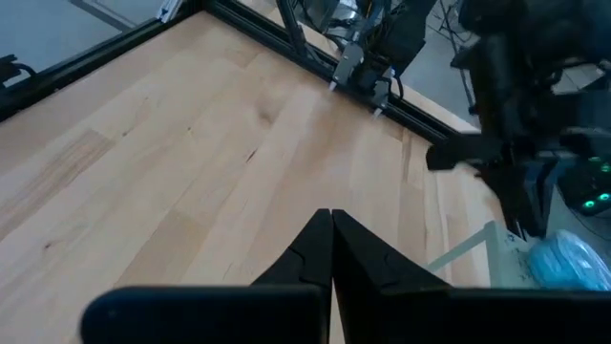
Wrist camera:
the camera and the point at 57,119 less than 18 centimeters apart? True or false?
False
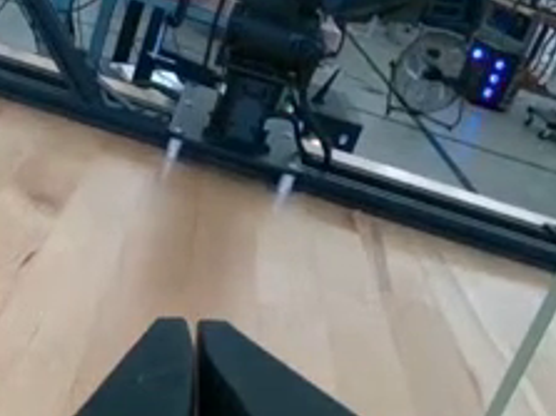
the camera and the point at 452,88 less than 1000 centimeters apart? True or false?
True
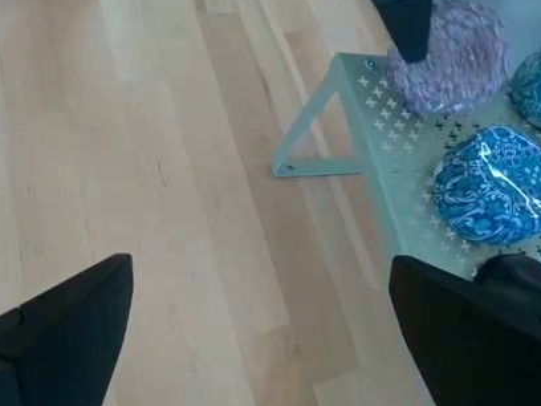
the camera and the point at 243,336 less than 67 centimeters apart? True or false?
True
